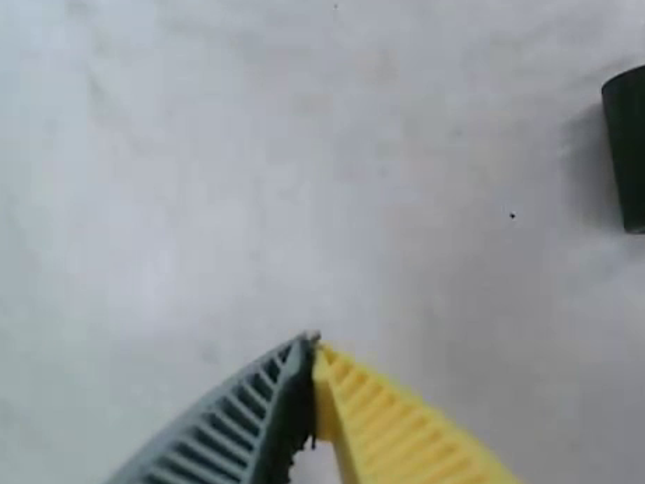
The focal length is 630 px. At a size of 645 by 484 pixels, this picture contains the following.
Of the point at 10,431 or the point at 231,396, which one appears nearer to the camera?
the point at 231,396

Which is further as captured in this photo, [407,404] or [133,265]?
[133,265]

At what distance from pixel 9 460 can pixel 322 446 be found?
0.245 ft

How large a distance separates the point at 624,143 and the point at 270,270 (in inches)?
3.31

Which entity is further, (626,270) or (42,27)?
(42,27)

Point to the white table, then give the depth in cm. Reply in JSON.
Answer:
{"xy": [188, 125], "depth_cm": 16.1}

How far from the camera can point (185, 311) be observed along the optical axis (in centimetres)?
15.2

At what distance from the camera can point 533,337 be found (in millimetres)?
138

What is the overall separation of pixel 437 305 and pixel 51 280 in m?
0.094

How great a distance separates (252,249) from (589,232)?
78 millimetres

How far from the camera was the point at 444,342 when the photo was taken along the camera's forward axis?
142 mm

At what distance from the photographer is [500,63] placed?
0.150m

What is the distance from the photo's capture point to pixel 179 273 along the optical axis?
154 millimetres

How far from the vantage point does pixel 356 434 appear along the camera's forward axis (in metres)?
0.106

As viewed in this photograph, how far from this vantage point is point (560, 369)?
0.136m

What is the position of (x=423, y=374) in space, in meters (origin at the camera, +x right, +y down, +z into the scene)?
(0.023, 0.030, 0.141)

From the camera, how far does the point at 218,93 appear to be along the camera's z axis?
0.161 meters

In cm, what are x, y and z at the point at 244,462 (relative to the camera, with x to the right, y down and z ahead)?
(-1.2, 3.4, 9.9)
